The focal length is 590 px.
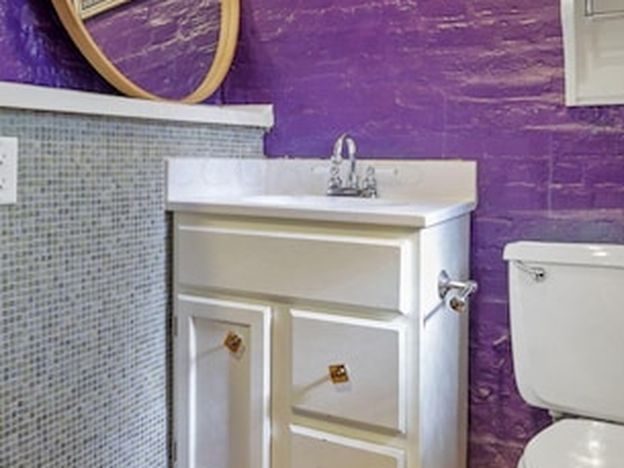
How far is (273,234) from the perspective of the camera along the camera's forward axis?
1.41m

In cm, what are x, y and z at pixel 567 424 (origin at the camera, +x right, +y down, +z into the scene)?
(55, 40, 133)

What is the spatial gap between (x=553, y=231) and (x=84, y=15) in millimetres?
1306

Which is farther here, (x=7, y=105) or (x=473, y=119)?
(x=473, y=119)

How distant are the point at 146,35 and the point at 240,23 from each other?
0.43 metres

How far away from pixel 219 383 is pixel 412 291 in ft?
1.89

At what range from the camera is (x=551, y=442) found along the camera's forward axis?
1254mm

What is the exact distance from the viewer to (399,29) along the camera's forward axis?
167cm

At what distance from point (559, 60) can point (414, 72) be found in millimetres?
384

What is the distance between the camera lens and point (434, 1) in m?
1.62

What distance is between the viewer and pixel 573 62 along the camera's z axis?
1.46 meters

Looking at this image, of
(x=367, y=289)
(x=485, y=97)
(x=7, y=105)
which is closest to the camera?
(x=7, y=105)

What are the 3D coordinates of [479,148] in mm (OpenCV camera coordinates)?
(462, -243, 1618)

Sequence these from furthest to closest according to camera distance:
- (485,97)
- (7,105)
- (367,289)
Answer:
(485,97) > (367,289) > (7,105)

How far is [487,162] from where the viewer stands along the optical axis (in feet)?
5.30

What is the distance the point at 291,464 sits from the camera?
146 cm

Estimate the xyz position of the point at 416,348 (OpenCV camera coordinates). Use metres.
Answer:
(0.22, 0.24, 1.32)

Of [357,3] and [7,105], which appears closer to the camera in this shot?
[7,105]

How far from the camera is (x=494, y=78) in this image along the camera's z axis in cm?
158

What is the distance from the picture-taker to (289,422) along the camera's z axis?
4.77 ft

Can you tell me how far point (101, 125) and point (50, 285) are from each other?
1.22 feet

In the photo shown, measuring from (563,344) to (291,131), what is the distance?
3.21 feet

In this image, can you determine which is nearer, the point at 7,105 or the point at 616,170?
the point at 7,105
